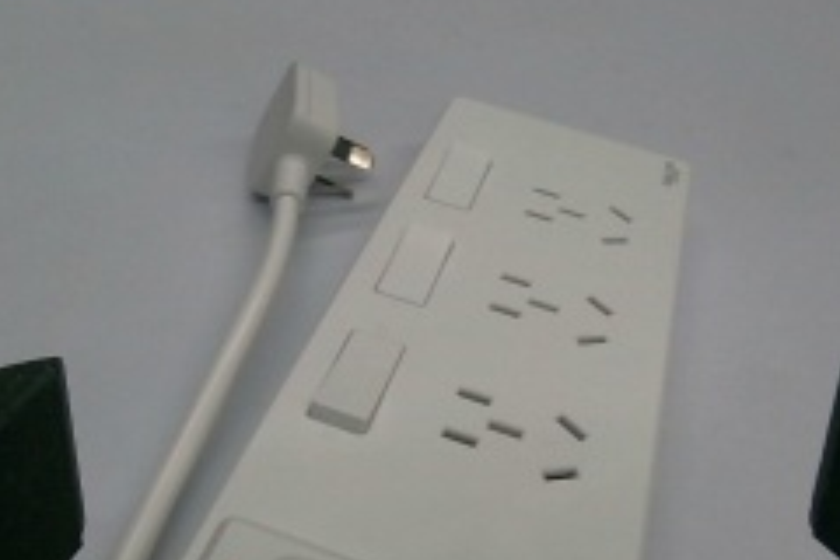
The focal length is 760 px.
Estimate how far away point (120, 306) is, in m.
0.22
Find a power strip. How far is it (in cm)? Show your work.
Location: (477, 467)
Opposite edges: (259, 428), (648, 480)
Size in the image = sqrt((648 - 259)**2 + (480 - 428)**2) = 392 px
Physical size ~ 8.6 cm
Depth = focal length * physical size / size in the image = 760 * 8.6 / 392 = 16.7 cm
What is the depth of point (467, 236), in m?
0.21
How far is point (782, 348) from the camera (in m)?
0.24
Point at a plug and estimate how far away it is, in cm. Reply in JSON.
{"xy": [309, 131], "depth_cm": 23.0}
